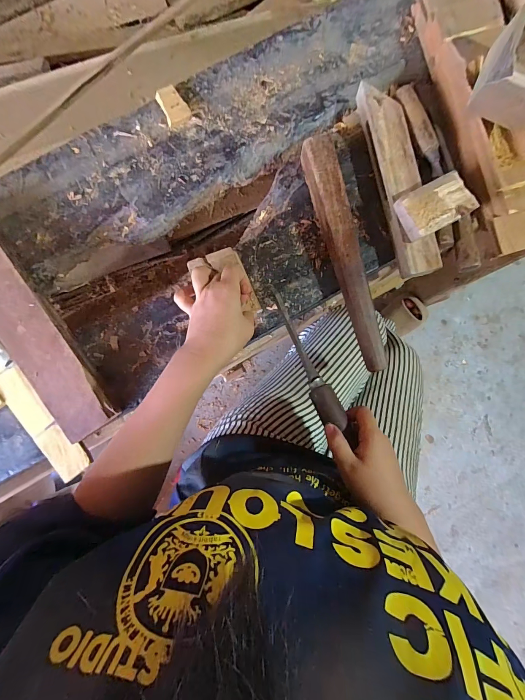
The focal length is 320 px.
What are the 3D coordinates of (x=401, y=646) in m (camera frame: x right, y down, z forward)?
(0.079, 0.168, 0.180)

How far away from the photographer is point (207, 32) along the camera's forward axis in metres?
0.76

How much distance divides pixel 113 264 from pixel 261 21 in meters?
0.72

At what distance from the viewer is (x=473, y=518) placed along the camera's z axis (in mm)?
1178

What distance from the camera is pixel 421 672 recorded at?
171 millimetres

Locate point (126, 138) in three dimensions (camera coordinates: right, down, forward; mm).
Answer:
(-204, -318, 475)

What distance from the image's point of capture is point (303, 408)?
49.7 centimetres

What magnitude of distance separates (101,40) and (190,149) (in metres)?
0.76

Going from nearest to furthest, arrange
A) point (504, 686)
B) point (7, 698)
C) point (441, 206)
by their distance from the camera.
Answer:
point (7, 698), point (504, 686), point (441, 206)

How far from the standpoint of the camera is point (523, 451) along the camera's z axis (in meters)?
1.17

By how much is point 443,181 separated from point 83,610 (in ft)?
1.86

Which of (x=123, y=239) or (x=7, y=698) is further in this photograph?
(x=123, y=239)

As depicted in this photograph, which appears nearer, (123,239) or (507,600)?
(123,239)

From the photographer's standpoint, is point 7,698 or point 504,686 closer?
point 7,698

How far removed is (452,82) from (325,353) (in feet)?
1.42

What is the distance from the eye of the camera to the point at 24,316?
0.43 metres

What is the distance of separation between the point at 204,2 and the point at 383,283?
956mm

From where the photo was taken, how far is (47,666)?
15.8 centimetres

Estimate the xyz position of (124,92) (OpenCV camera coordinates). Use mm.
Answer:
(-328, -613, 753)

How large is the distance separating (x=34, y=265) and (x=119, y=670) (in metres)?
0.49

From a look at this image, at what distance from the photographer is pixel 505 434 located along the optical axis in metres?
1.17

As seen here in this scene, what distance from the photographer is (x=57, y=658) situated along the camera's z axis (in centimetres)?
16.1

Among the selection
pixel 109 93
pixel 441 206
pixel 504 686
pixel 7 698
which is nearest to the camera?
pixel 7 698
